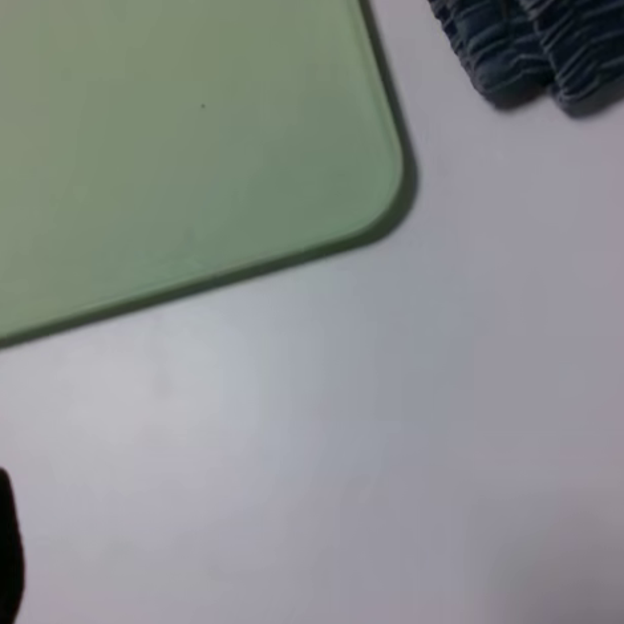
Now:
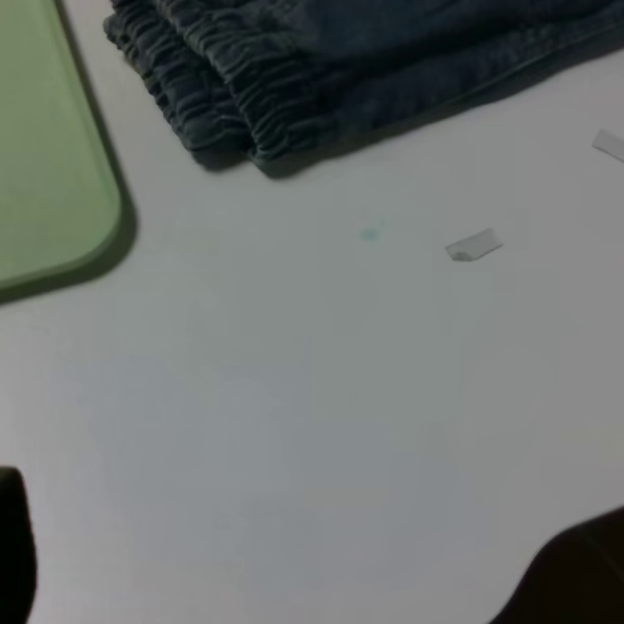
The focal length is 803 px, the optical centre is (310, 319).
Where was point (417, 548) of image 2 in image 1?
out of view
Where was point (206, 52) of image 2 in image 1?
out of view
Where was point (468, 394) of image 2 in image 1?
out of view
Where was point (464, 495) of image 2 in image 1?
out of view
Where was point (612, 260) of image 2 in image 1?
out of view
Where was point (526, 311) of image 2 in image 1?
out of view
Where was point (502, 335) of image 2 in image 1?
out of view
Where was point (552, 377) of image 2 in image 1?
out of view
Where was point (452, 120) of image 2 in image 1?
out of view
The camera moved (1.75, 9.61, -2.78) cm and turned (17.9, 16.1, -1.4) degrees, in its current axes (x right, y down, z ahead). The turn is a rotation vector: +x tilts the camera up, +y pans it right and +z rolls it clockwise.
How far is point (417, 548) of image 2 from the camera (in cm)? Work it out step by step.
Same point in image 1: out of view, so can't triangulate
Depth by eye ≈ 32.1 cm
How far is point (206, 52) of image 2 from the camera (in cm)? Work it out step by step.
Same point in image 1: out of view, so can't triangulate
Depth by eye ≈ 33.8 cm
